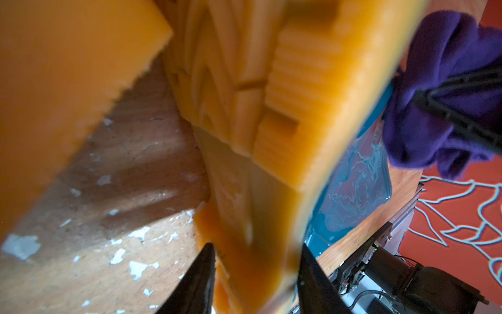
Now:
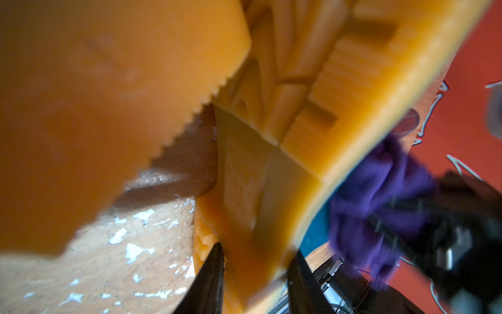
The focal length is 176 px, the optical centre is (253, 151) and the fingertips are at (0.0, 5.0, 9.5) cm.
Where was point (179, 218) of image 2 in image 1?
[178, 230]
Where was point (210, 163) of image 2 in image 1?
[199, 171]
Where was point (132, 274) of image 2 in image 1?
[141, 289]
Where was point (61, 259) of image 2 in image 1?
[66, 285]
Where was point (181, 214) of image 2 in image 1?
[178, 226]
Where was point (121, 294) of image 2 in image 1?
[135, 308]
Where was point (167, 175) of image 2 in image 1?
[155, 190]
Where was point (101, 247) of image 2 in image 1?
[103, 268]
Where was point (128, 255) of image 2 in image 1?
[133, 272]
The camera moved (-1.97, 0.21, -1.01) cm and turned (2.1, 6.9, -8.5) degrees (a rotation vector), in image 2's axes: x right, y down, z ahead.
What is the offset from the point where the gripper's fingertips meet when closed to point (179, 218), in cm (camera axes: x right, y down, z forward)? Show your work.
In image 1: (178, 230)
Lens distortion: small
With the camera's turn undone = (178, 230) rotated by (-2.1, -6.9, 8.5) degrees = (137, 229)
Parallax in x = 137 − 179 = -42 px
Pixels from centre = 137 − 253 = -116 px
Depth = (focal length × move right − pixels from centre × move ahead) / parallax = (176 × (-1.97) − (-116) × (-1.01)) / (-42) = (-346.72 − 117.16) / (-42) = -463.88 / (-42) = 11.0 cm
Right of the camera ≈ -4.6 cm
Down from the camera ≈ 3.9 cm
From the fingertips = (right, down, depth) − fingertips = (-4.6, 3.9, 11.0) − (0.0, 5.0, 9.5) = (-4.6, -1.1, 1.5) cm
Would the fingertips close on that exact spot? no
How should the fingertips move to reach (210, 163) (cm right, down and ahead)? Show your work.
In image 1: (199, 171)
Lens distortion: small
With the camera's turn undone = (199, 171) rotated by (-2.1, -6.9, 8.5) degrees = (172, 168)
Parallax in x = 172 − 210 = -38 px
Pixels from centre = 172 − 253 = -81 px
Depth = (focal length × move right − pixels from centre × move ahead) / parallax = (176 × (-1.97) − (-81) × (-1.01)) / (-38) = (-346.72 − 81.81) / (-38) = -428.53 / (-38) = 11.3 cm
Right of the camera = (x − centre x) × depth / focal length = (210 − 253) × 11.3 / 176 = -2.8 cm
Down from the camera = (y − centre y) × depth / focal length = (163 − 151) × 11.3 / 176 = 0.8 cm
From the fingertips = (right, down, depth) − fingertips = (-2.8, 0.8, 11.3) − (0.0, 5.0, 9.5) = (-2.8, -4.2, 1.8) cm
Would the fingertips close on that exact spot? no
